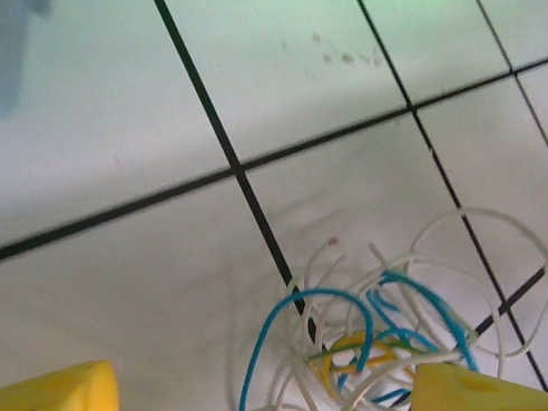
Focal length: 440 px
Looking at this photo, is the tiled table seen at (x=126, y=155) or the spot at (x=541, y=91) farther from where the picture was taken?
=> Looks like the spot at (x=541, y=91).
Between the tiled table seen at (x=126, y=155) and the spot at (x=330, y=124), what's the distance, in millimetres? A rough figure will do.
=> They're about 83 mm apart.
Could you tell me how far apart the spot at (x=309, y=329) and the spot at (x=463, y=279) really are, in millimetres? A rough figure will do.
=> They're about 84 mm apart.
